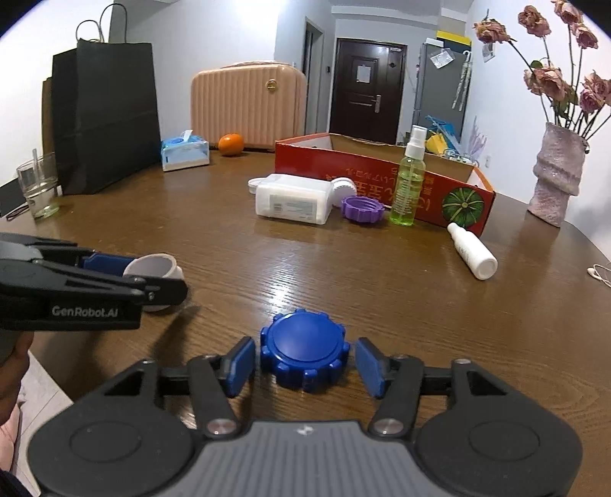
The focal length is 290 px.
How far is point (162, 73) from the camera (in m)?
2.600
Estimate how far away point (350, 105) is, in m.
4.216
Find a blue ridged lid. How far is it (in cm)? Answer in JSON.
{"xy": [304, 354], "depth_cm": 14.7}
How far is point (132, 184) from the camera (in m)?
0.460
